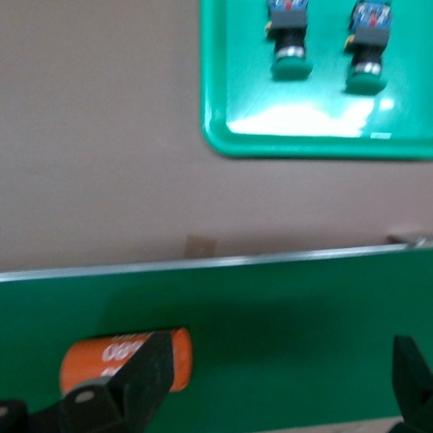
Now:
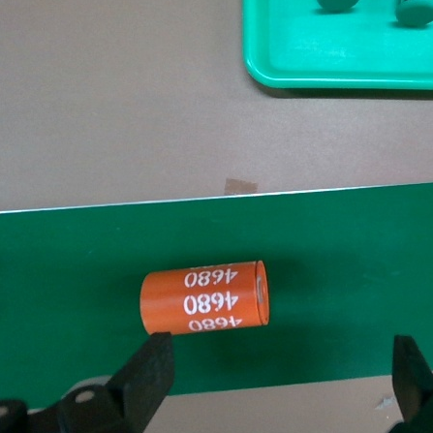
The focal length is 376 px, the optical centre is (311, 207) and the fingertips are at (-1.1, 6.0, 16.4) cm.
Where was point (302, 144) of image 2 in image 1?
[259, 204]
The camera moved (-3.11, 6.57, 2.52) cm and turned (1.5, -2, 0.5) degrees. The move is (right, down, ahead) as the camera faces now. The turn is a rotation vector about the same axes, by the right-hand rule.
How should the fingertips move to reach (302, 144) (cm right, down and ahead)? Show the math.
In image 1: (259, 204)
Lens distortion: small
Corrected for the turn = (259, 204) rotated by (-1.5, 2, -0.5) degrees = (272, 214)
Shift in y = 214 − 144 = 70 px
Pixels from centre = 214 − 207 = 7 px
Depth = (focal length × move down − pixels from centre × move ahead) / shift = (376 × 6.57 − 7 × 2.52) / 70 = (2470.32 − 17.64) / 70 = 2452.68 / 70 = 35.0 cm
Right of the camera = (x − centre x) × depth / focal length = (302 − 311) × 35.0 / 376 = -0.8 cm
Down from the camera = (y − centre y) × depth / focal length = (144 − 207) × 35.0 / 376 = -5.9 cm
Offset = (right, down, depth) − fingertips = (-0.8, -5.9, 35.0) − (-1.1, 6.0, 16.4) = (0.3, -11.9, 18.6) cm
Between the fingers? no
